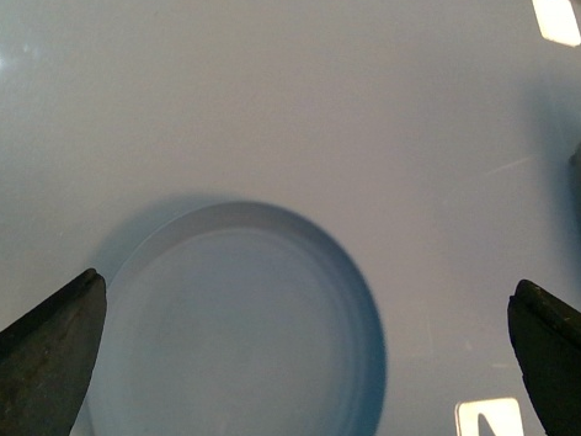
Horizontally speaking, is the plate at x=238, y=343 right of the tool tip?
Nope
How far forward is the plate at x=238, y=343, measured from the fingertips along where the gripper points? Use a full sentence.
The remaining forward travel before the fingers are even with the plate at x=238, y=343 is 0.149 meters.
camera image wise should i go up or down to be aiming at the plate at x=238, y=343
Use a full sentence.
Pointing the TCP at the plate at x=238, y=343 means moving it in the image down.
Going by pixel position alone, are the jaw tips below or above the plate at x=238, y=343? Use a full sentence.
In the image, the jaw tips are above the plate at x=238, y=343.
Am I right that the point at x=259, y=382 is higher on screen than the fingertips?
Nope.
